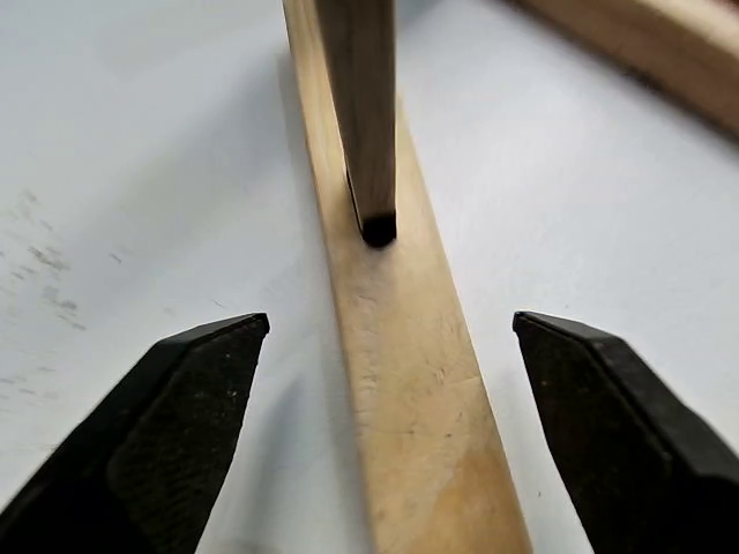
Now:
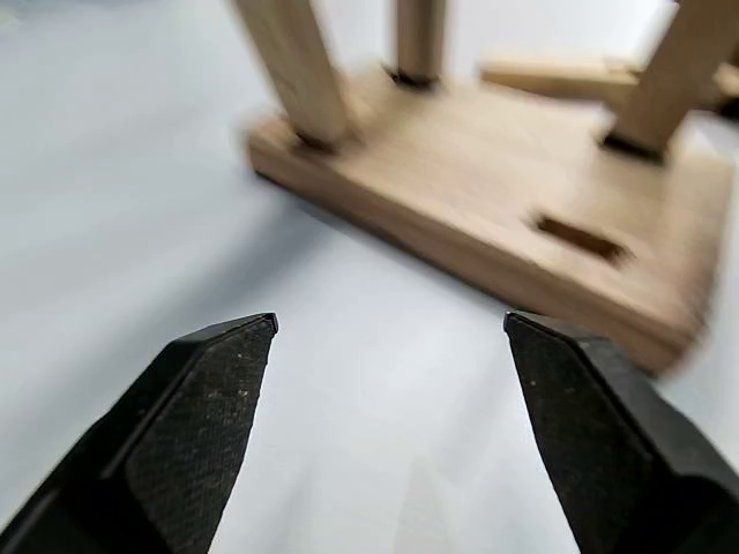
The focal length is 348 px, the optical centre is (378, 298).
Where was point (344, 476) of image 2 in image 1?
[483, 284]
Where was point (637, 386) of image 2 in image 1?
on the gripper
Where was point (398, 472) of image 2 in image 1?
[537, 281]
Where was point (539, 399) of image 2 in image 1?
on the gripper
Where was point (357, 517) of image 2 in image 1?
[500, 317]
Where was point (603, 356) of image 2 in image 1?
on the gripper
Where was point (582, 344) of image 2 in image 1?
on the gripper
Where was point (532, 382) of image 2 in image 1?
on the gripper
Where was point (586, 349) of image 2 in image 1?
on the gripper
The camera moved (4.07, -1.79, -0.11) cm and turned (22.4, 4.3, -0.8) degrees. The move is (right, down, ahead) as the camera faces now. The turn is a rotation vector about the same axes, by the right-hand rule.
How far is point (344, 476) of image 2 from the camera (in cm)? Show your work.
Match in image 1: (483, 284)
Lens distortion: small
Without the rotation = (483, 284) rotated by (-22.4, -4.3, 0.8) degrees = (460, 426)
Shift in x = 460 − 344 = 116 px
Pixels from centre = 460 − 378 = 82 px
Depth = (focal length × move right − pixels from centre × move ahead) / shift = (348 × 4.07 − 82 × (-0.11)) / 116 = (1416.36 − (-9.02)) / 116 = 1425.38 / 116 = 12.3 cm
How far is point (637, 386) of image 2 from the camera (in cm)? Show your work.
Match in image 1: it moves with the camera, so can't triangulate
Depth ≈ 5.8 cm
